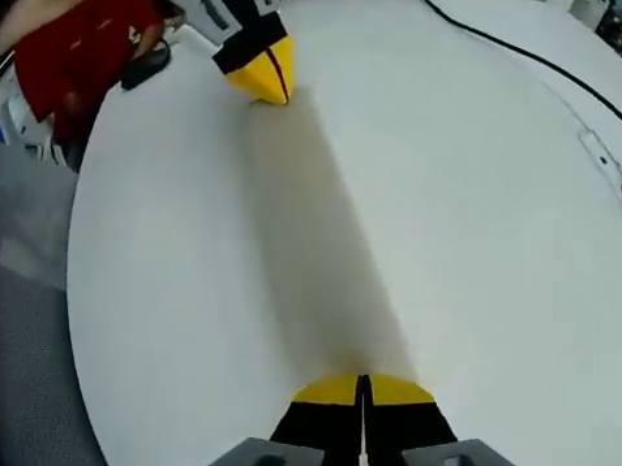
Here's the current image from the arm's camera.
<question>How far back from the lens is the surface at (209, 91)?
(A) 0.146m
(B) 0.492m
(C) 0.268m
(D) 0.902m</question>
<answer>(C) 0.268m</answer>
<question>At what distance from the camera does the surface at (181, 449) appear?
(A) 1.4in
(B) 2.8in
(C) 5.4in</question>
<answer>(C) 5.4in</answer>
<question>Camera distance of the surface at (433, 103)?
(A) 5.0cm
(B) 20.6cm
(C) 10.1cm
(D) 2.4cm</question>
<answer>(B) 20.6cm</answer>
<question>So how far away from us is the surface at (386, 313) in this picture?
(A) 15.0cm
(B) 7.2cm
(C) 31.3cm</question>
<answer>(A) 15.0cm</answer>
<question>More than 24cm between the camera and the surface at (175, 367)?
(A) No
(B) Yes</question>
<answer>(A) No</answer>
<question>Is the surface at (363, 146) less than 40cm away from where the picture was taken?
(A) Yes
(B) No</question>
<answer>(A) Yes</answer>
